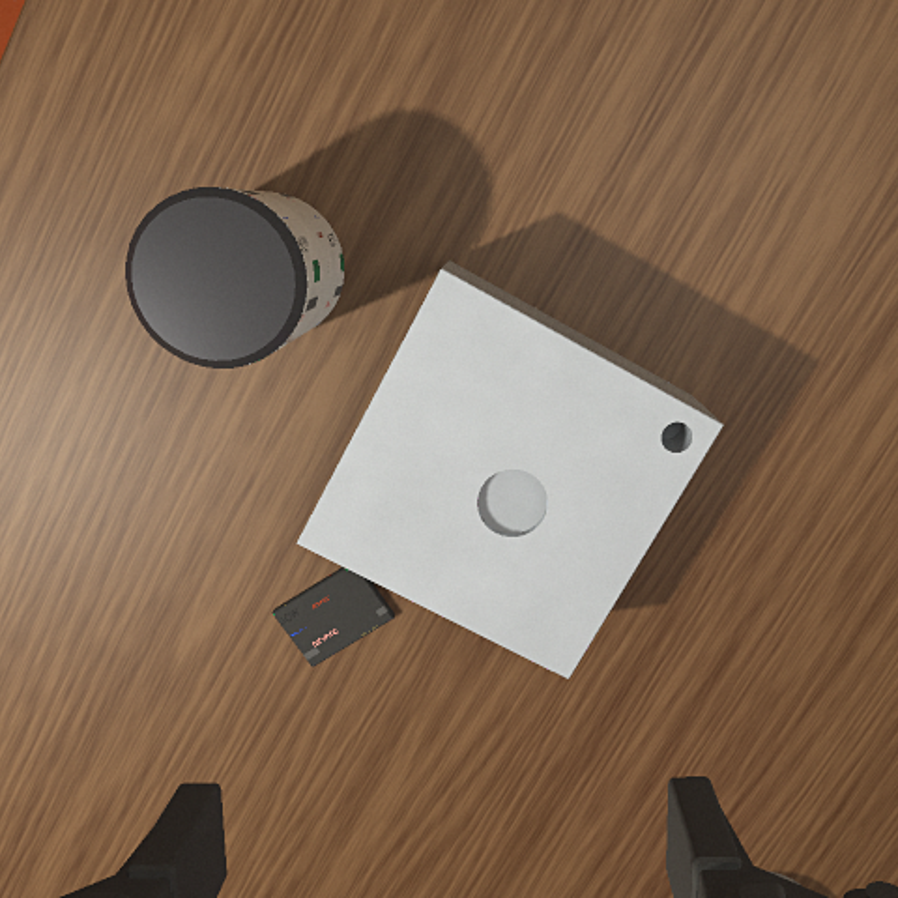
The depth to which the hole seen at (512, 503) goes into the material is 0.6 centimetres.
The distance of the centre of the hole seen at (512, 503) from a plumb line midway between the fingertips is 4.6 centimetres.
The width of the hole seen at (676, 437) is 1.5 centimetres.
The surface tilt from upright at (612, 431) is 90°.
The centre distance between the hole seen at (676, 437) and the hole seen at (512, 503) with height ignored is 8.3 centimetres.
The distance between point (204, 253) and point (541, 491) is 18.3 centimetres.
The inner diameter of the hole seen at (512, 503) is 3.3 centimetres.
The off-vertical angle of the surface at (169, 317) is 90°.
